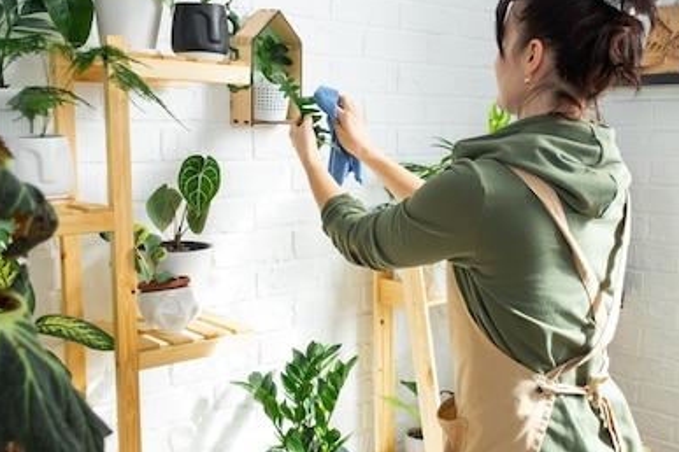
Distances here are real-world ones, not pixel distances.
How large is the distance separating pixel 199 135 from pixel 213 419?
0.62m

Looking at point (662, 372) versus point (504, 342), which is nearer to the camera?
point (504, 342)

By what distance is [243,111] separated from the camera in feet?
5.80

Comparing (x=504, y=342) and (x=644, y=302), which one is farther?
(x=644, y=302)

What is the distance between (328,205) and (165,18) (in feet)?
1.94

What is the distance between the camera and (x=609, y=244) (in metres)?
1.28

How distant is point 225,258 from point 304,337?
1.03 feet

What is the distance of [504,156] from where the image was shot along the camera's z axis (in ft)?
3.86

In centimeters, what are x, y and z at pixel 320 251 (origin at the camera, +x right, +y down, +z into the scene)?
(-5, 6, 201)

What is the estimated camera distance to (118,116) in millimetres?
1366

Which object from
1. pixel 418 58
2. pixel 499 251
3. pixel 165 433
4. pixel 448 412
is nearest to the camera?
pixel 499 251

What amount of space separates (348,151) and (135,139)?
437mm

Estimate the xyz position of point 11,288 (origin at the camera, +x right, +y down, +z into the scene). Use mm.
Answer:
(-282, 54, 740)

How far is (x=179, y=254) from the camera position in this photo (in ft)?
5.04

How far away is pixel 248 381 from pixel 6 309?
118 cm

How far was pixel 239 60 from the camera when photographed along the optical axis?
164cm

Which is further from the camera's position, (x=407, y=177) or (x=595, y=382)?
(x=407, y=177)

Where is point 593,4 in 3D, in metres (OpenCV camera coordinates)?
(0.38, -0.33, 1.22)

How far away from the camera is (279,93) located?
1.76 m

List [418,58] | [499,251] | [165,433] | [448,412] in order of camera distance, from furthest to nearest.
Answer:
1. [418,58]
2. [165,433]
3. [448,412]
4. [499,251]

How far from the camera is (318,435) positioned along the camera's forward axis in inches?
70.5

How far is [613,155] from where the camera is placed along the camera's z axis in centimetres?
125

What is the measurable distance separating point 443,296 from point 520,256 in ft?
2.84
